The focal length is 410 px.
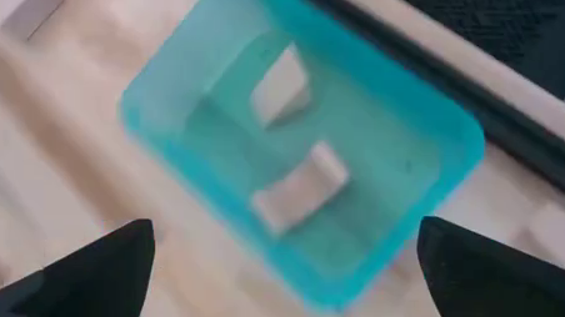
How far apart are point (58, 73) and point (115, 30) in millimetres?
68

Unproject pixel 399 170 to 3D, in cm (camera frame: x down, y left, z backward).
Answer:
(0.8, -7.8, -28.3)

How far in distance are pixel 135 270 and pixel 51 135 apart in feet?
1.03

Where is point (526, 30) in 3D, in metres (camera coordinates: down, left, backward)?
(-0.161, -0.306, -0.542)

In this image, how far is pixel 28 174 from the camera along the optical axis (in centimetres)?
34.6

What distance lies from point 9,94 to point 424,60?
0.36m

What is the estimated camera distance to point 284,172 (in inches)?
11.71

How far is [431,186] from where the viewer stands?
0.28 metres

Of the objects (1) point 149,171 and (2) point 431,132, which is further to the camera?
(1) point 149,171

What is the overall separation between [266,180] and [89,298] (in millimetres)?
230

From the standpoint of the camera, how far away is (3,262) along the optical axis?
1.098 feet

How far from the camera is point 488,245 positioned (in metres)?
0.09

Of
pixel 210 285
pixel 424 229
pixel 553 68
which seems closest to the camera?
pixel 424 229

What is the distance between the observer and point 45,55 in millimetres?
366

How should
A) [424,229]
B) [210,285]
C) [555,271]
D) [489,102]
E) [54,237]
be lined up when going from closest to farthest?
[555,271] < [424,229] < [489,102] < [210,285] < [54,237]

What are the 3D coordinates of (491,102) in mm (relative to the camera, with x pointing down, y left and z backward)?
(-34, -129, -265)

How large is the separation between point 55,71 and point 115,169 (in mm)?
118

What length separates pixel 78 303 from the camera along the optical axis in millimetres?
66

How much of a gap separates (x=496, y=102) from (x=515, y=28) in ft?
1.15

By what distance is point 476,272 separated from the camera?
0.09 m

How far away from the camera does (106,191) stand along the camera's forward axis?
32.7cm

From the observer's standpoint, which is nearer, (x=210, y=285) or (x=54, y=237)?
(x=210, y=285)

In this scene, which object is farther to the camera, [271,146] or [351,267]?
[271,146]
